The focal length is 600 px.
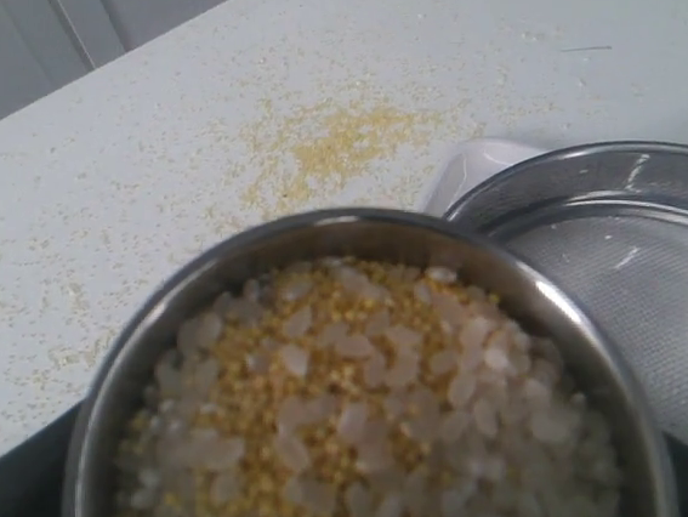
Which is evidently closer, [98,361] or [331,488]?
[331,488]

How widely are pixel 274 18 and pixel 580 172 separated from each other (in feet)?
1.03

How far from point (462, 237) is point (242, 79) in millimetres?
420

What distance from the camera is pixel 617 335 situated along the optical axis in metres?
0.30

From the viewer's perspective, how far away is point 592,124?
0.40 m

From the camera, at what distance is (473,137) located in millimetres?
401

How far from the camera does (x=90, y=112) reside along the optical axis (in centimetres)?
46.9

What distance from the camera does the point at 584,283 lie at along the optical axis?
0.32m

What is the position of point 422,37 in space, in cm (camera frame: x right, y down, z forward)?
(6.3, -17.6, 47.4)

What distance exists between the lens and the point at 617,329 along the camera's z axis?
0.30m

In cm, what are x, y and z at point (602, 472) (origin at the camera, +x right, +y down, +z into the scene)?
(3.1, 2.6, 7.5)

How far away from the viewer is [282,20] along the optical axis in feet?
1.68

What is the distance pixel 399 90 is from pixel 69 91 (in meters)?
0.27

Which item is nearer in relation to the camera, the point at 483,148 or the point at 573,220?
the point at 573,220

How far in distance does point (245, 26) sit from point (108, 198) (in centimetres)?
20.5

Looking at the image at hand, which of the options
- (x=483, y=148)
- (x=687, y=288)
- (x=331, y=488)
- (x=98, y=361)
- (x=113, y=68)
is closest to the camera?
(x=331, y=488)

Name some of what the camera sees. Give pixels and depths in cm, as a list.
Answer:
- grains (363, 416): 7.8 cm

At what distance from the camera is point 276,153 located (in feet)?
1.38
